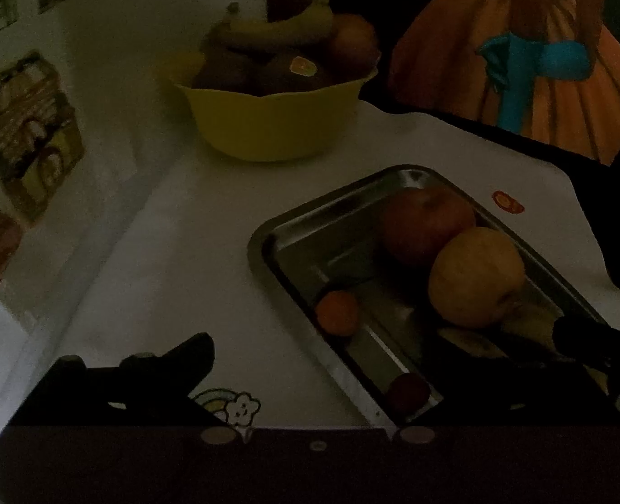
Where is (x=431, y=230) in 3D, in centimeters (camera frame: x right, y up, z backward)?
(8.3, 1.5, -22.2)

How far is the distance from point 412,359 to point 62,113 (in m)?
0.30

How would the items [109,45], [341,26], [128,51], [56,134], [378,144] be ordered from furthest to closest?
1. [378,144]
2. [341,26]
3. [128,51]
4. [109,45]
5. [56,134]

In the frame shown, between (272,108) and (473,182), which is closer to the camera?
(272,108)

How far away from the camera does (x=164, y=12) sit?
25.6 cm

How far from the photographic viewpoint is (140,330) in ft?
0.71

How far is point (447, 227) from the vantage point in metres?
0.22

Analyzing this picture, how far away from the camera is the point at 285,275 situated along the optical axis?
25.2 cm

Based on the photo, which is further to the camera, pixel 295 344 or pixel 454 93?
pixel 454 93

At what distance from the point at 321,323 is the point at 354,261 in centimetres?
6.8

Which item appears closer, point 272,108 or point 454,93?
point 272,108

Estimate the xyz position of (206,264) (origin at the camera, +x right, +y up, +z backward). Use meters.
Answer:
(-0.081, -0.009, -0.257)

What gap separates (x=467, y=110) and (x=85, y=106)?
663 mm

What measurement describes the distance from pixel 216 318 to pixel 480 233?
0.603ft

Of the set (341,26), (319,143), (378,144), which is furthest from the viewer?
(378,144)

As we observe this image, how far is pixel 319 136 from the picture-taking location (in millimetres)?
309

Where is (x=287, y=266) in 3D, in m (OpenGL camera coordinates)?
(-0.017, -0.011, -0.258)

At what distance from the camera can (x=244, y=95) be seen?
23.9 cm

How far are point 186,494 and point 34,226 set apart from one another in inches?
8.70

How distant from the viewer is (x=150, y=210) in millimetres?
297

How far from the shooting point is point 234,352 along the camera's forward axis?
0.21 m

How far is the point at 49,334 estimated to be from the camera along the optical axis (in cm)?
19.6

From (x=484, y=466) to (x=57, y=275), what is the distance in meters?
0.27
